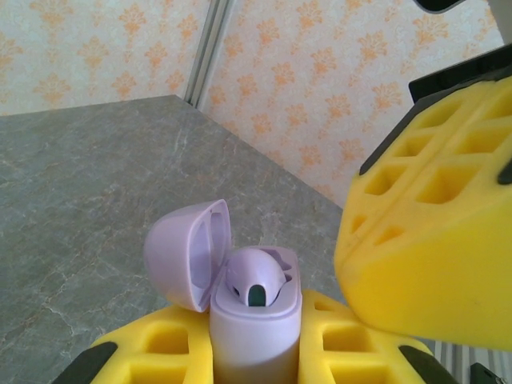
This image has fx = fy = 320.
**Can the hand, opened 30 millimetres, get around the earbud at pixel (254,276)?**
yes

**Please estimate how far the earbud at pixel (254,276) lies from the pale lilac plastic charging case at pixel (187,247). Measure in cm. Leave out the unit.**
1.5

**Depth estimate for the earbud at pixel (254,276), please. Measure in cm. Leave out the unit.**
6.4

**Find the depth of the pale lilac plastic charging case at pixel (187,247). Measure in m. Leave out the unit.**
0.063

